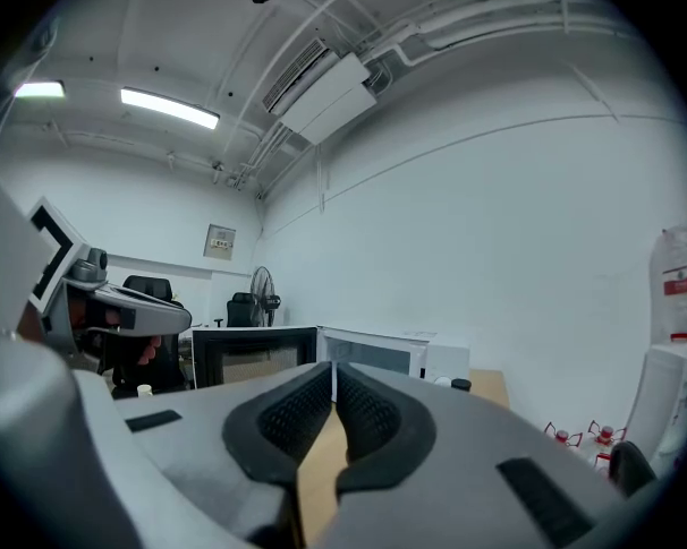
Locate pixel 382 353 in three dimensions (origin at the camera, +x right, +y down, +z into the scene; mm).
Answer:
(160, 321, 650)

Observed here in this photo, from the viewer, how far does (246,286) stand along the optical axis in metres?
2.63

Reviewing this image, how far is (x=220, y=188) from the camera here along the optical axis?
7.652 feet

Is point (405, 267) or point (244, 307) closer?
point (405, 267)

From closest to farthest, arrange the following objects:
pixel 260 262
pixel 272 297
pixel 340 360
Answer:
pixel 340 360
pixel 272 297
pixel 260 262

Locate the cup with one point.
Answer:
(145, 389)

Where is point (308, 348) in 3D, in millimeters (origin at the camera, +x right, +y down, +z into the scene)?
(-104, 224, 490)

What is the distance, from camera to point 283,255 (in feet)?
6.97

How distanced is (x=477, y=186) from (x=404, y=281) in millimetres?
727

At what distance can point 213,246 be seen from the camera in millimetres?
2271

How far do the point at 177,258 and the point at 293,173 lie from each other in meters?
2.14

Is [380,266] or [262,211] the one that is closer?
[380,266]

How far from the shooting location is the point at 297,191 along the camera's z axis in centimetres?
214.6

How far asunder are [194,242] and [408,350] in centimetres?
300.9

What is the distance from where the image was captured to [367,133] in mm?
1441

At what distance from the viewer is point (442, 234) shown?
912 millimetres

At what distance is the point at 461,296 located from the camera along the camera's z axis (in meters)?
0.80

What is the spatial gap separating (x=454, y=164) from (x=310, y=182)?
1.63 m
